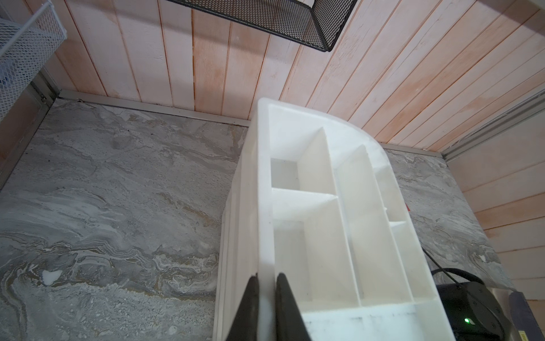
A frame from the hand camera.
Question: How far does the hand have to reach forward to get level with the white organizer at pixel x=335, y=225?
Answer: Still 69 millimetres.

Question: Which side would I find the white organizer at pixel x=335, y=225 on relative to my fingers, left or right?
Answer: Easy: right.

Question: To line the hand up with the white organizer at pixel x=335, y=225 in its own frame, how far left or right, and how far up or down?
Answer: Move the gripper 60 millimetres right and 25 millimetres down.

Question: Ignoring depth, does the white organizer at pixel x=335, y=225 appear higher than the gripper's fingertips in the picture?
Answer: Yes.

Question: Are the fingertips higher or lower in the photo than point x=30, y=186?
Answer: In the photo, the fingertips appear lower than point x=30, y=186.

